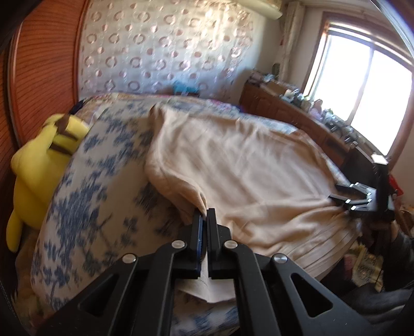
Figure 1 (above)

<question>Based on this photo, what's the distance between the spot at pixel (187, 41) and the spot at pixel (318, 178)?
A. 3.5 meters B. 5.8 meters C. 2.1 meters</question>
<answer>C</answer>
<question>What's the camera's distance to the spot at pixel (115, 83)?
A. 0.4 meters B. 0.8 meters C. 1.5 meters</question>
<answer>C</answer>
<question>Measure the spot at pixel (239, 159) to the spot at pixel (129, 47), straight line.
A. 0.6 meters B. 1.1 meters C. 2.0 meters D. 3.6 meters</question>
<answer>C</answer>
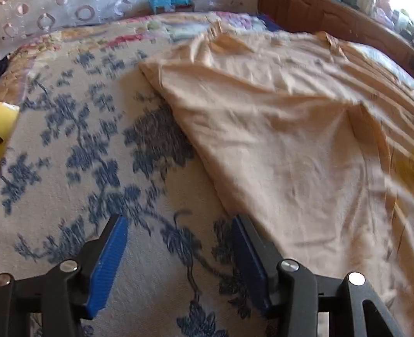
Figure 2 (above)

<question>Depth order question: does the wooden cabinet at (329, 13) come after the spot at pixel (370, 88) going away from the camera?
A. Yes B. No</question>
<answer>A</answer>
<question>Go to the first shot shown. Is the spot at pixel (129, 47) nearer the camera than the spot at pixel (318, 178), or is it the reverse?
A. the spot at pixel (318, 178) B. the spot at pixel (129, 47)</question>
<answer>A</answer>
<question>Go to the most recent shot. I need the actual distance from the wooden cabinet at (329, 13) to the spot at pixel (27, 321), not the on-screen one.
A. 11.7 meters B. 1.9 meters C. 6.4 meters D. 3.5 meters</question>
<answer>B</answer>
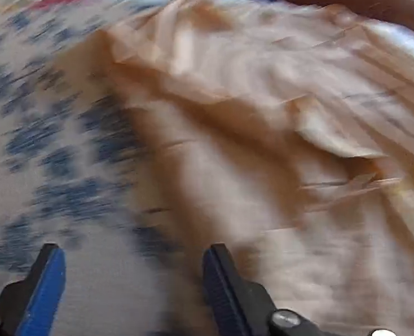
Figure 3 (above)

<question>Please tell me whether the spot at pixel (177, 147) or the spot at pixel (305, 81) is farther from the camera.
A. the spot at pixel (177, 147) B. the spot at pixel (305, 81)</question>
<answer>B</answer>
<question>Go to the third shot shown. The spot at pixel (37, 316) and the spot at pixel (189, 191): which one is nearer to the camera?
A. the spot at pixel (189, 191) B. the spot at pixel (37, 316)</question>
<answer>B</answer>
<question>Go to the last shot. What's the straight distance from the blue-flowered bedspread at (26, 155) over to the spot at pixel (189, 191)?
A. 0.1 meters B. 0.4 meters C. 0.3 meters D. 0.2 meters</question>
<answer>A</answer>
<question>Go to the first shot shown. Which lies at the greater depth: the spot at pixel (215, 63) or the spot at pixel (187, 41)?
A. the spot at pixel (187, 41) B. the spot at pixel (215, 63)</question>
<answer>B</answer>
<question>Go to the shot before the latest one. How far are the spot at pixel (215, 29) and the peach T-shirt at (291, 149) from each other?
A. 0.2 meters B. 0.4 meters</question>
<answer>A</answer>
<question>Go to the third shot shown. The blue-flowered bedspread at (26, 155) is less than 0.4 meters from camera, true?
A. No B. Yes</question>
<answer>B</answer>
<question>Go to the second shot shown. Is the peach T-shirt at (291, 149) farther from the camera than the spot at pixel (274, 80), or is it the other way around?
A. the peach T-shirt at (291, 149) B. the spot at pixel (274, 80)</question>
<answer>B</answer>
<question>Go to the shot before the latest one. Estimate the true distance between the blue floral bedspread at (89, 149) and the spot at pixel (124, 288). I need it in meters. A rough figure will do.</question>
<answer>0.1 meters</answer>
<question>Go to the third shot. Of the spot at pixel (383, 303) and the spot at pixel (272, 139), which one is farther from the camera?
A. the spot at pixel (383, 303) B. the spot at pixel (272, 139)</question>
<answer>B</answer>
